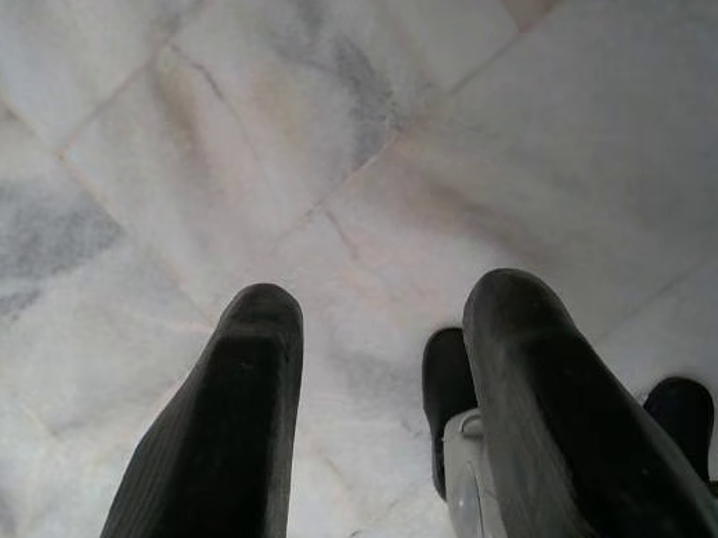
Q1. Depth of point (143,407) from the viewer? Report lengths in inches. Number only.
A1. 27.4

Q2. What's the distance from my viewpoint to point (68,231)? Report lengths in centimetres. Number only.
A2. 70.8

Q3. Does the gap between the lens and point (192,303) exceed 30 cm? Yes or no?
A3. Yes

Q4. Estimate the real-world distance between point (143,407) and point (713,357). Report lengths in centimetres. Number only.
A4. 68.1

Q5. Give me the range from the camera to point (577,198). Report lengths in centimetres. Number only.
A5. 65.9

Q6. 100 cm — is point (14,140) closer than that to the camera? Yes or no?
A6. Yes

